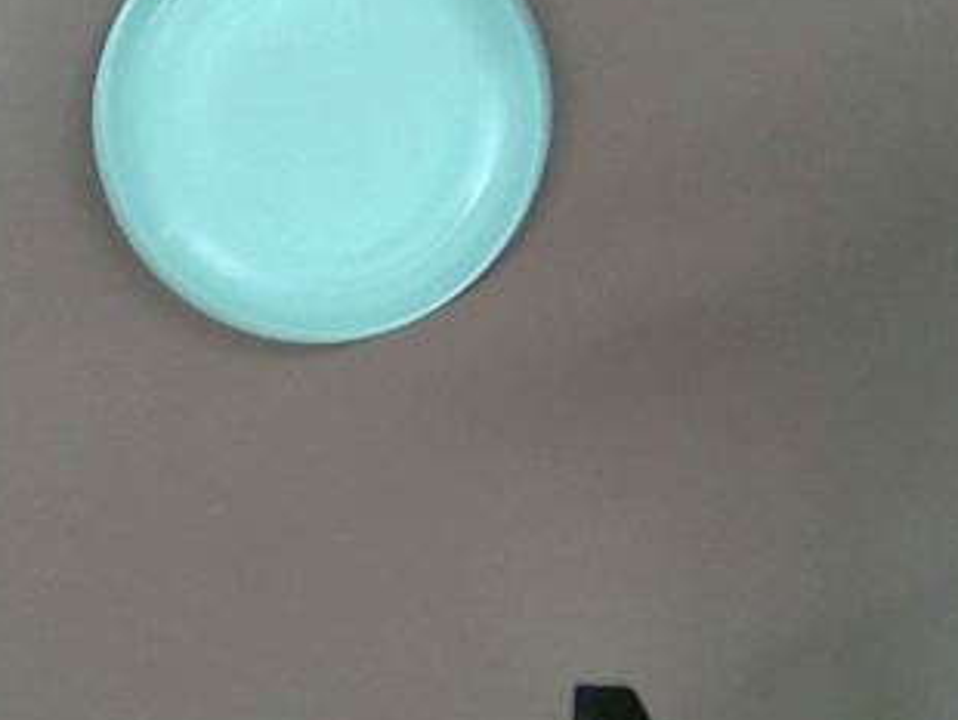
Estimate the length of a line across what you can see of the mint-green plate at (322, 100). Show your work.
Actual span ≈ 20.1 cm
Opposite edges: (94, 114), (548, 114)
Span in pixels = 548 − 94 = 454 px
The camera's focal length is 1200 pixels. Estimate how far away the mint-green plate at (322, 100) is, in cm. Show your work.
Distance from the camera = focal length × actual span / span in pixels = 1200 × 20.1 / 454 = 53.1 cm
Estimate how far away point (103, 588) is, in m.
0.594
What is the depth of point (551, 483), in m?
0.590
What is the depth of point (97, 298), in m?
0.566
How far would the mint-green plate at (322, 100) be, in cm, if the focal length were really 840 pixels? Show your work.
Distance from the camera = focal length × actual span / span in pixels = 840 × 20.1 / 454 = 37.2 cm
